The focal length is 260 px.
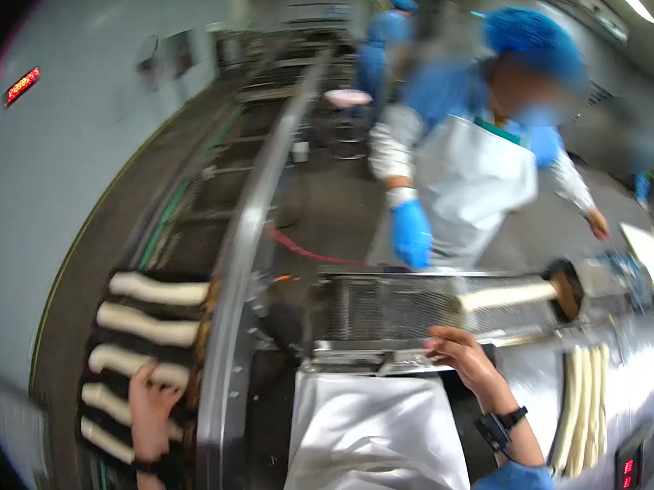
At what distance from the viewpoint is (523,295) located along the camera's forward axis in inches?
22.32

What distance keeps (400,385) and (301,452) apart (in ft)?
1.081

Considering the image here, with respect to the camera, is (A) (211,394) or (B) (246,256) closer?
(A) (211,394)

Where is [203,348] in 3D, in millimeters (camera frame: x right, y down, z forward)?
(-258, 207, 465)

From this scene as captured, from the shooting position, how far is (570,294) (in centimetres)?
51.3

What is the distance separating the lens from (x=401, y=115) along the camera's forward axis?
578mm

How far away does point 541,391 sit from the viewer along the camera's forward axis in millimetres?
414

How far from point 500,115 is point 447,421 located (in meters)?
0.769

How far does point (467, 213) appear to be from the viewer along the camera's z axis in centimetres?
61.3

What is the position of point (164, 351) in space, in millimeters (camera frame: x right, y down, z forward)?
(-358, 222, 454)

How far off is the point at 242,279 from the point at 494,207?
0.673m

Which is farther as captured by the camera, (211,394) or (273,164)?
(273,164)

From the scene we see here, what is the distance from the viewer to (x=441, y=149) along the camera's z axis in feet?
1.786

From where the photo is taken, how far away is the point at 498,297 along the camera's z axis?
0.584 meters

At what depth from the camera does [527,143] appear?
499 millimetres

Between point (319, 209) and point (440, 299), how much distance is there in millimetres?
1087

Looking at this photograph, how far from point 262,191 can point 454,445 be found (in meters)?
0.889

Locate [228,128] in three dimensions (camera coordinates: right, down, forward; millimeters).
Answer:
(-645, -741, 1482)

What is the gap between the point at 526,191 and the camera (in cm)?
54.0

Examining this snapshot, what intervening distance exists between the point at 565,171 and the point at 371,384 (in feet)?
2.838
